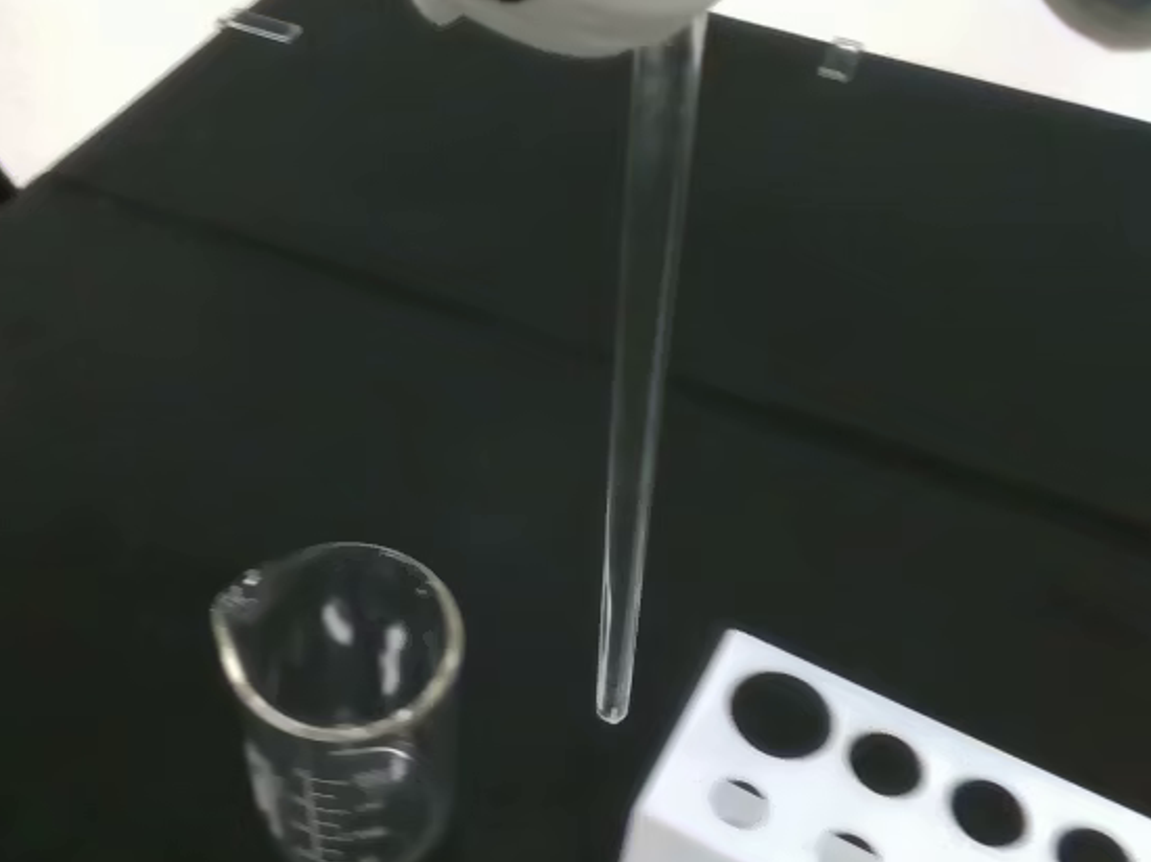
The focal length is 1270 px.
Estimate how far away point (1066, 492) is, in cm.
55.8
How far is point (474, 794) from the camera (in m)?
0.44
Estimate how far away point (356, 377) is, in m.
0.58
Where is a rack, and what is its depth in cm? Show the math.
Location: (877, 840)
Endpoints: (635, 806), (1124, 806)
Span in the image = 1124 - 635 = 489 px
Physical span ~ 13.5 cm
Distance from the camera = focal length * physical span / span in the image = 1270 * 13.5 / 489 = 35.1 cm
